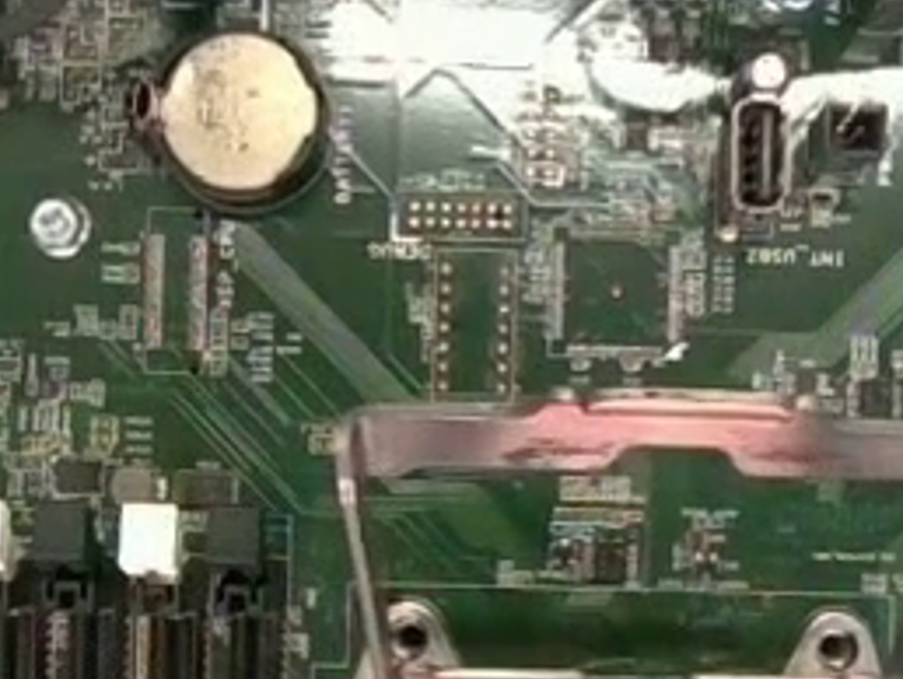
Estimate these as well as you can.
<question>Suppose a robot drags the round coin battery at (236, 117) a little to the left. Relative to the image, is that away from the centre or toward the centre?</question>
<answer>Away from the centre.</answer>
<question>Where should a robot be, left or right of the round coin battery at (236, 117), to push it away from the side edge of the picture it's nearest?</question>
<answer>Left.</answer>
